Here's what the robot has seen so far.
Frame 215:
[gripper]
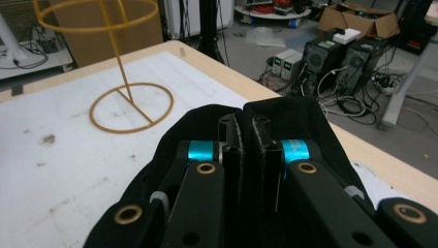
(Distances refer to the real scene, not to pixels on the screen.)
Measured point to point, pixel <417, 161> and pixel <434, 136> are 0.28 m apart.
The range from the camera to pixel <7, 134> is 0.38 m.
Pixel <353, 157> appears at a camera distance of 0.36 m.
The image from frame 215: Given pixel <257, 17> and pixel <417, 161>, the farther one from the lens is pixel <257, 17>.
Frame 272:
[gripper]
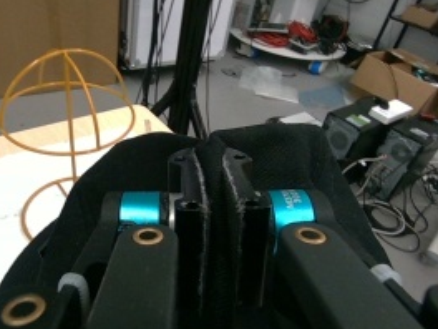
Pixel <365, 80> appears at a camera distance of 2.59 m.
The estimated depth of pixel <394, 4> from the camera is 2.92 m.
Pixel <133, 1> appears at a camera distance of 1.99 m.
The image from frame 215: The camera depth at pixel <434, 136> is 1.31 m.
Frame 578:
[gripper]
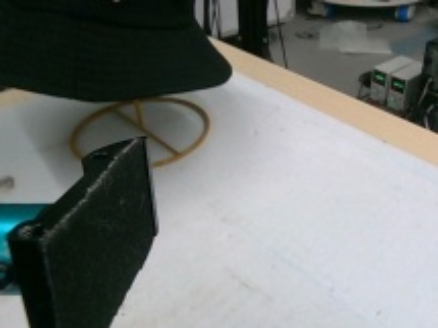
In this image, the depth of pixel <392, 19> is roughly 2.81 m.
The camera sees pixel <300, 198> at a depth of 0.42 m.
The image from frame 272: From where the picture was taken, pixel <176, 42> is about 2.22 m away.
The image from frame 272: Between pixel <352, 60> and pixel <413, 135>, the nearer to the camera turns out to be pixel <413, 135>.
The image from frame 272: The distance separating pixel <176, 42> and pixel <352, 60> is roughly 1.67 m.
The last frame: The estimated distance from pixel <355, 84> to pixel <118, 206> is 2.12 m.
